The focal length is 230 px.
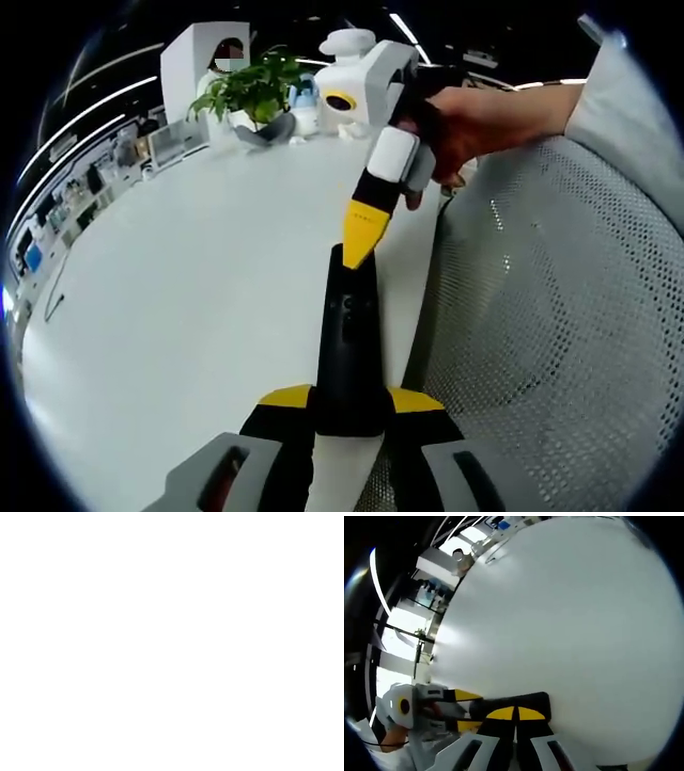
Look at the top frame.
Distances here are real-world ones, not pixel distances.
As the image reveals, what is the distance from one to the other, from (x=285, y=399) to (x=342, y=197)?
0.25m

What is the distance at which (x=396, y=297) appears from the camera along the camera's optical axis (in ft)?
0.57

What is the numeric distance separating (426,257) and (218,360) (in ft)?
0.65

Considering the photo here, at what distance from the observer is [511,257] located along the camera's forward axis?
0.13m

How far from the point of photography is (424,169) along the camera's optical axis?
121 mm

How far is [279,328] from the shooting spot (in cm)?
15.5

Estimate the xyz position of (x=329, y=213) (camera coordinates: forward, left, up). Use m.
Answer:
(0.258, 0.029, 0.075)

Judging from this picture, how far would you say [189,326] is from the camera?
15.0 centimetres

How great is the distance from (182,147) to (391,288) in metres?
2.92

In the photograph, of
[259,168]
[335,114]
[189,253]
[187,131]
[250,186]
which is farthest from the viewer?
[187,131]

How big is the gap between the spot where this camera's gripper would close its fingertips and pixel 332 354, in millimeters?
11

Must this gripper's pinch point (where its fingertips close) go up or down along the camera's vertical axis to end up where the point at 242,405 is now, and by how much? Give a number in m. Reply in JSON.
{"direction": "down", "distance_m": 0.032}

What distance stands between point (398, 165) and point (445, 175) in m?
0.06

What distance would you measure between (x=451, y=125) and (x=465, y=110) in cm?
1.6

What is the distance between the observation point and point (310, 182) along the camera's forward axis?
1.053ft

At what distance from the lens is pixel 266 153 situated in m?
0.47

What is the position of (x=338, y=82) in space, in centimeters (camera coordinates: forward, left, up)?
(10.9, 1.1, 12.9)

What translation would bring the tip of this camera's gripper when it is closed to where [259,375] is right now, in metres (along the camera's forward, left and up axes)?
(0.005, 0.059, -0.015)

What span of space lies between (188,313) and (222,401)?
9.1 cm

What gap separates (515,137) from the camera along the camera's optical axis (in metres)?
0.12

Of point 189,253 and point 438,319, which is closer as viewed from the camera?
point 438,319

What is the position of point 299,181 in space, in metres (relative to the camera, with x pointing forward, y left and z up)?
(0.325, 0.087, 0.149)

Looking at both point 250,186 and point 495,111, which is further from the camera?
point 250,186

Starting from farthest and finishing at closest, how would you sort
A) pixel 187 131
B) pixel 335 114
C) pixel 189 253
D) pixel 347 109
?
pixel 187 131 → pixel 335 114 → pixel 189 253 → pixel 347 109

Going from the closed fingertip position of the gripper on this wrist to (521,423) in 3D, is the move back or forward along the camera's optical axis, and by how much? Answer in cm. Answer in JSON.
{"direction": "back", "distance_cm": 5.6}

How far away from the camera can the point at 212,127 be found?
1.840 ft
